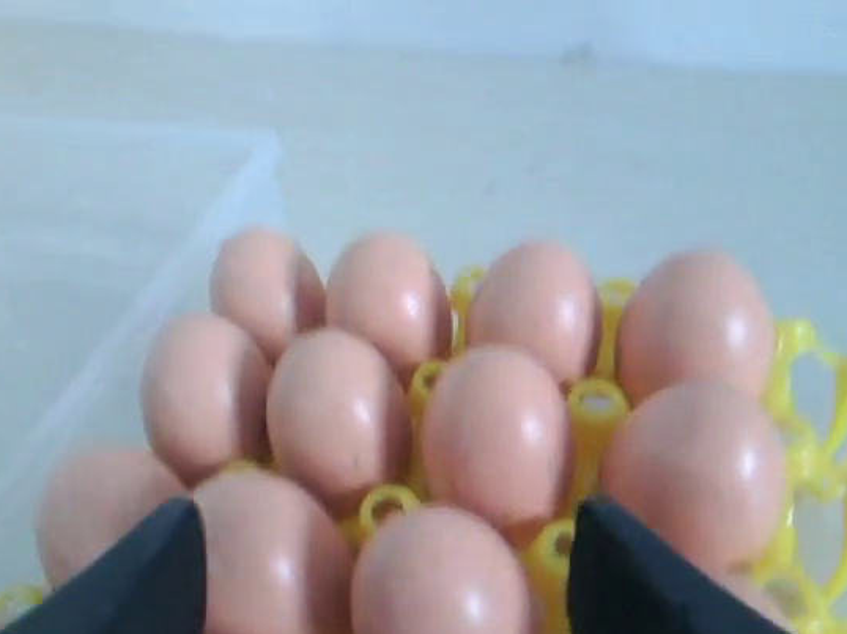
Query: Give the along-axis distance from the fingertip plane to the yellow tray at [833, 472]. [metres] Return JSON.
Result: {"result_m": 0.093}
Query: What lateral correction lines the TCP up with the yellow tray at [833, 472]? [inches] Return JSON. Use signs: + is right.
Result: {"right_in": 5.0}
